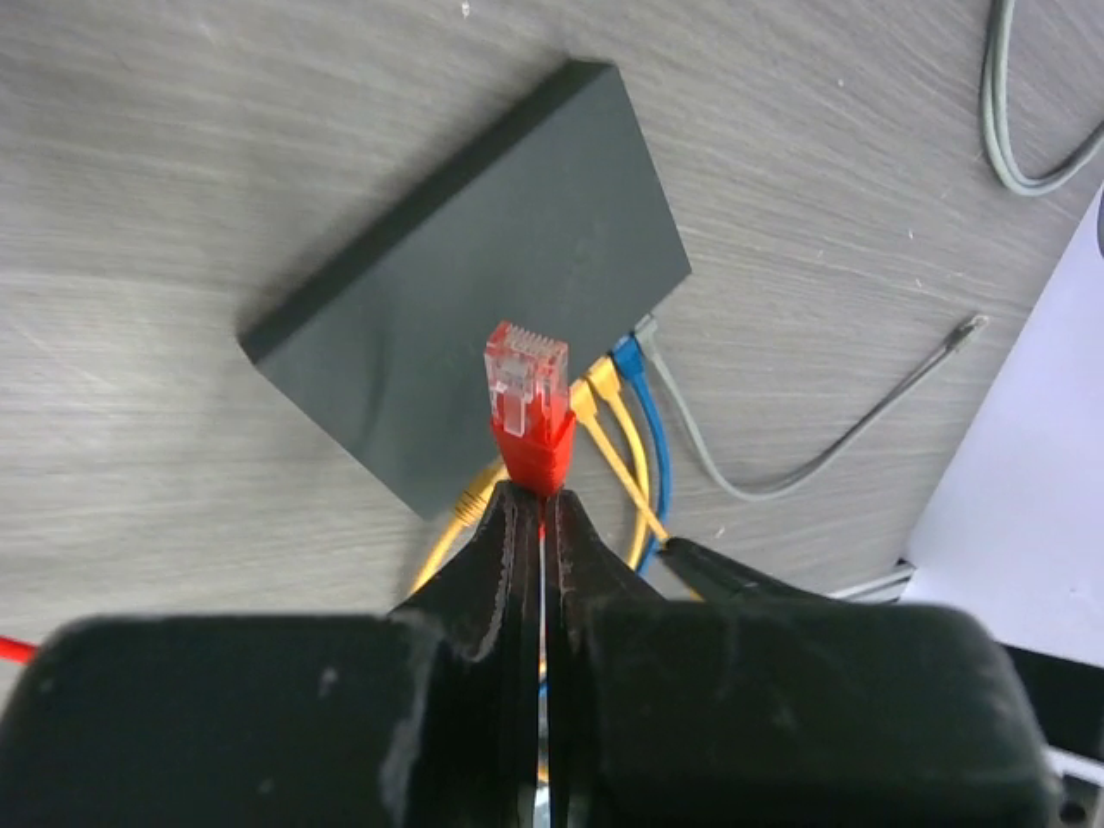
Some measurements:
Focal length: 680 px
- What is the depth value of the red plug at x=526, y=363 (cm)? Round it.
- 11 cm.
- Does the red plug at x=526, y=363 stretch wider than 3 cm? Return a boolean.
- False
